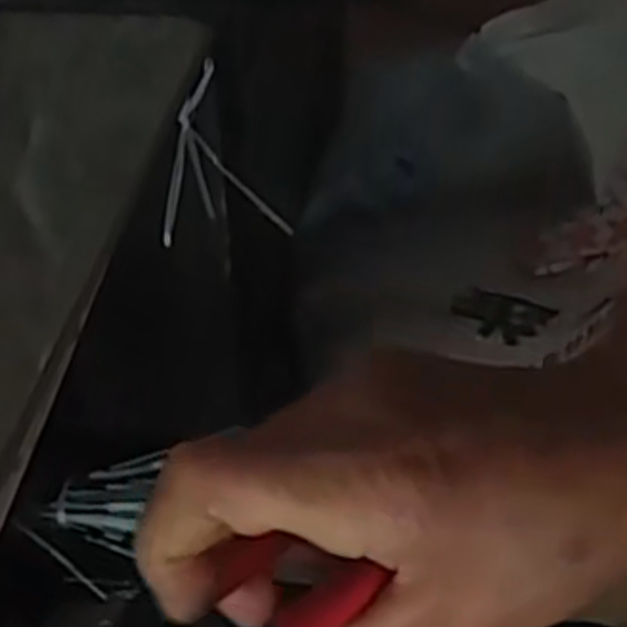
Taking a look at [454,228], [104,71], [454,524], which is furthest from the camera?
[454,228]

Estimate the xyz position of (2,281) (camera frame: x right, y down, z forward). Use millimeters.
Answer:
(-124, -13, 425)

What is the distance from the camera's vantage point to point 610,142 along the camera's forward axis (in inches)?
33.34

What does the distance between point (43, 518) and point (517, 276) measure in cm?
62.0

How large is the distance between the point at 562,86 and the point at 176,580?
0.645 m

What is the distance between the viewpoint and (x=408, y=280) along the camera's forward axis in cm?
97.5

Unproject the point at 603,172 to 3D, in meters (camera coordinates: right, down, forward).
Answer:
(0.224, -0.108, 0.864)

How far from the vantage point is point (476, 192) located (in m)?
1.002

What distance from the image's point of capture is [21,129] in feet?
1.576

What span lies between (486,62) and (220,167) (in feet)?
0.713

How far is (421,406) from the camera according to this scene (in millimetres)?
258

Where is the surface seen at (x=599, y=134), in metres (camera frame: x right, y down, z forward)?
(0.214, -0.133, 0.840)

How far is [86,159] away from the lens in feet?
1.545

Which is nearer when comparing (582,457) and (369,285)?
(582,457)

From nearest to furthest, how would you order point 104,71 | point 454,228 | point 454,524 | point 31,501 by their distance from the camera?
point 454,524 < point 104,71 < point 454,228 < point 31,501

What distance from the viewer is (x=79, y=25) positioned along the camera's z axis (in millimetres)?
525

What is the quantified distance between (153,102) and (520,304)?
0.525 meters

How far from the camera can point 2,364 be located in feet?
1.305

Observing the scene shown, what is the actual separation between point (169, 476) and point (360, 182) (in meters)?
0.847

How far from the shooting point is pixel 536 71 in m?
0.815

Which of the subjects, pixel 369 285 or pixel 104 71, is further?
pixel 369 285

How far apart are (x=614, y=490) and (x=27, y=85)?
1.159 ft
